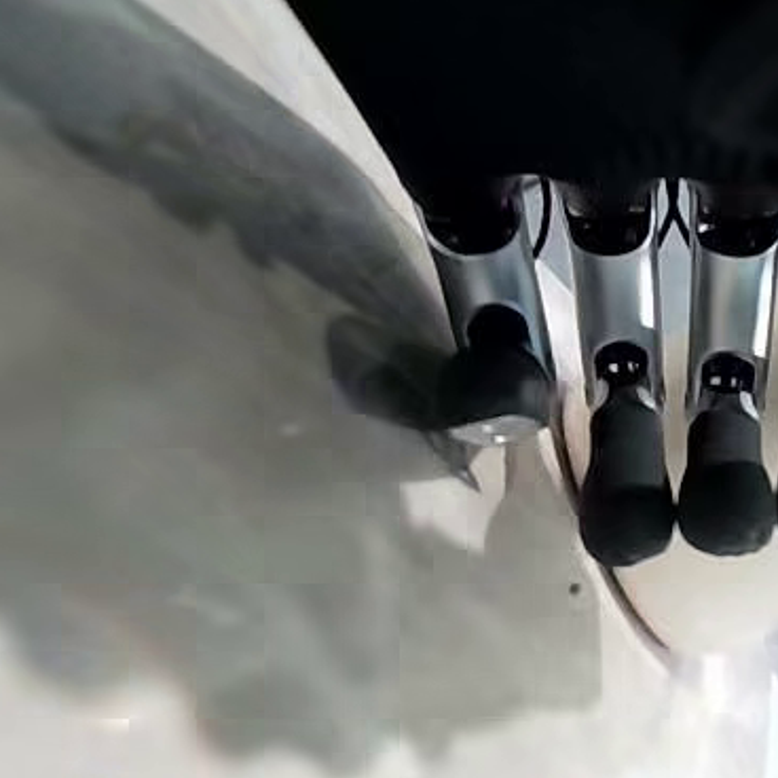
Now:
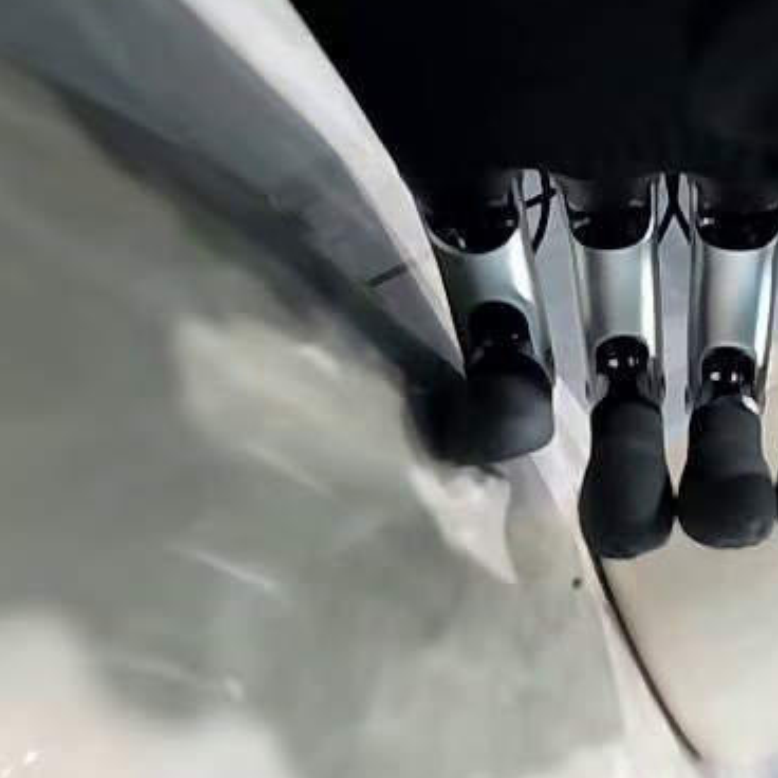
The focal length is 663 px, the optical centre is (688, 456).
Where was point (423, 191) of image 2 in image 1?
on the gripper
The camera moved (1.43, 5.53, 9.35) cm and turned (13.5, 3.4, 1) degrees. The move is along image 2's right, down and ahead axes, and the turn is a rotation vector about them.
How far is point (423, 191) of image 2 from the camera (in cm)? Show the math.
Same point in image 1: it moves with the camera, so can't triangulate
Estimated depth ≈ 10.1 cm
